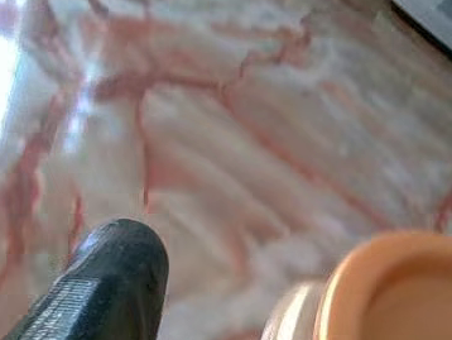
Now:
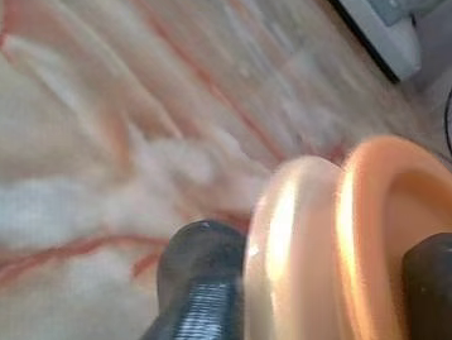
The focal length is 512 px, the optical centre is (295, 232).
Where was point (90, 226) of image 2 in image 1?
[220, 330]
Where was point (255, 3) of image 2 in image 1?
[352, 79]
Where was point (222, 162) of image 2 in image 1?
[328, 245]
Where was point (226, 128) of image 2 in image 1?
[330, 213]
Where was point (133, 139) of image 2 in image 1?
[249, 248]
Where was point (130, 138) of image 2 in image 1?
[247, 248]
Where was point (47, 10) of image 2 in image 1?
[175, 160]
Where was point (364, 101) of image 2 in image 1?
out of view
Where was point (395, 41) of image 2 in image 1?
out of view
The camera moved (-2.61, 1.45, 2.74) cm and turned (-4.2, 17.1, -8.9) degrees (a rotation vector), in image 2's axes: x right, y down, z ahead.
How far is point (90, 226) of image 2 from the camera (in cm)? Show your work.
Match in image 1: (220, 330)
Lens distortion: small
With the camera's turn undone = (220, 330) rotated by (4.2, -17.1, 8.9) degrees = (41, 273)
Disparity in x = 41 - 90 = -49 px
Pixels from centre = 41 - 295 = -254 px
Depth = (focal length * move right - pixels from centre * move ahead) / disparity = (512 * (-2.61) - (-254) * 2.74) / (-49) = (-1336.32 - (-695.96)) / (-49) = -640.36 / (-49) = 13.1 cm
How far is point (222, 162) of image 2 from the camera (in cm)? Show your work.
Match in image 1: (328, 245)
Lens distortion: small
With the camera's turn undone = (328, 245) rotated by (4.2, -17.1, 8.9) degrees = (174, 200)
Disparity in x = 174 - 222 = -48 px
Pixels from centre = 174 - 295 = -121 px
Depth = (focal length * move right - pixels from centre * move ahead) / disparity = (512 * (-2.61) - (-121) * 2.74) / (-48) = (-1336.32 - (-331.54)) / (-48) = -1004.78 / (-48) = 20.9 cm
